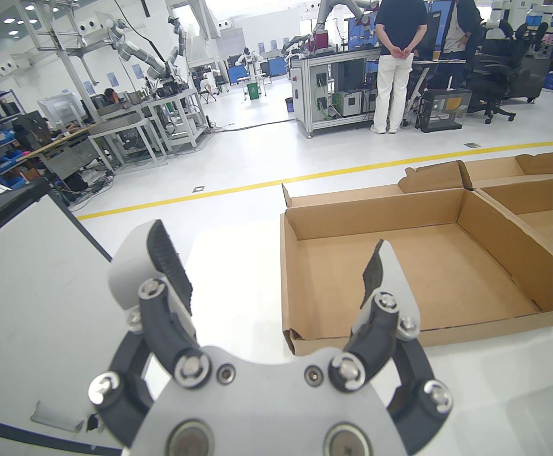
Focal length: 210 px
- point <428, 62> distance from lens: 6.9 ft
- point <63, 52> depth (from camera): 8.5 ft
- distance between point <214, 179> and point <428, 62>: 9.0 ft
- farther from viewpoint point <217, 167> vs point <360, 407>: point <217, 167>
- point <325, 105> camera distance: 9.0 ft
